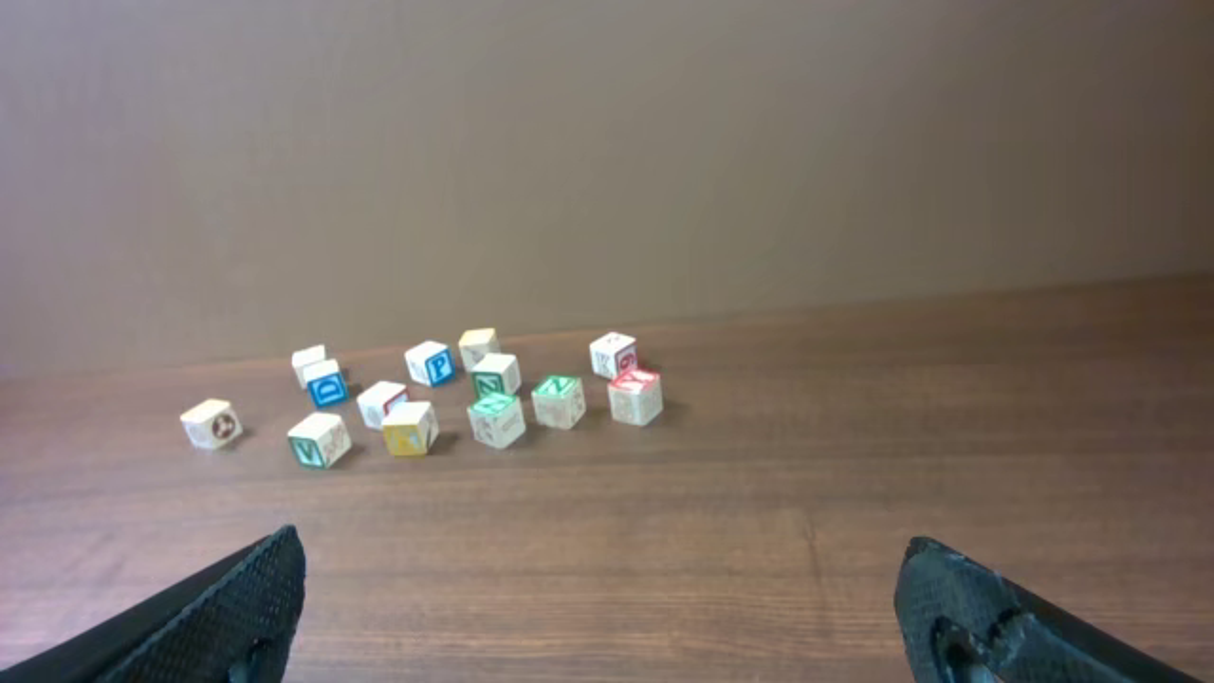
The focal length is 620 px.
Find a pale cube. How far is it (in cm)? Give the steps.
Position in the image: (558, 397)
Endpoints: (533, 402), (585, 402)
Apparent size = 585 - 533 = 52 px
Physical size ≈ 4.0 cm
Distance from the camera = focal length · physical size / apparent size = 620 · 4.0 / 52 = 47.7 cm
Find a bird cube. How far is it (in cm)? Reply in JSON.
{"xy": [209, 420], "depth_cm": 51.7}
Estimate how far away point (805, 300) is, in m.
0.62
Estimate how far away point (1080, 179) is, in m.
0.54
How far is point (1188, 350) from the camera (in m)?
0.45
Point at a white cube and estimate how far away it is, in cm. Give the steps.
Position in the image: (634, 389)
Endpoints: (632, 370), (639, 423)
Apparent size = √((639 - 632)² + (423 - 370)²) = 53 px
Physical size ≈ 4.0 cm
Distance from the camera = focal length · physical size / apparent size = 620 · 4.0 / 53 = 46.8 cm
